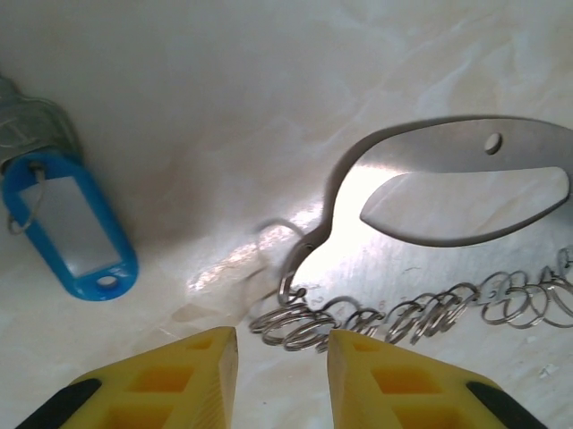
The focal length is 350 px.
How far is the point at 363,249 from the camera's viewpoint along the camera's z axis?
13.3cm

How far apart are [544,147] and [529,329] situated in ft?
0.358

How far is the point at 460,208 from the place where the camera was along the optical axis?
0.139 meters

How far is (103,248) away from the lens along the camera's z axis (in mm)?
102

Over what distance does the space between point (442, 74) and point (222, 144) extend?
0.074 m

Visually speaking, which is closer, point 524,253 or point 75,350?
point 75,350

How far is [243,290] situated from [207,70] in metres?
0.073

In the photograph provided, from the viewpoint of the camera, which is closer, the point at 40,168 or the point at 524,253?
the point at 40,168

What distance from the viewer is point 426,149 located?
0.399 feet

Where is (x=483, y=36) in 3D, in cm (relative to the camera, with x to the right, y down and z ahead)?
(6.5, -5.8, 11.0)

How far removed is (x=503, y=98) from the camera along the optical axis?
0.123 m

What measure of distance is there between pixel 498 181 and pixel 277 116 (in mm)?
95

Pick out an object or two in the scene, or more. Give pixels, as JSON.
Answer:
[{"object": "keyring", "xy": [79, 230]}]

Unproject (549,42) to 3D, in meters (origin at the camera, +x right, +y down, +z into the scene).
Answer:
(0.091, -0.059, 0.118)

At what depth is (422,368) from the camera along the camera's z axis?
7.0cm

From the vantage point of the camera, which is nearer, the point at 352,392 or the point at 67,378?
the point at 352,392

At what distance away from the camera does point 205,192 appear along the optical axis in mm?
107

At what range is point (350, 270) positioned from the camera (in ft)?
0.447
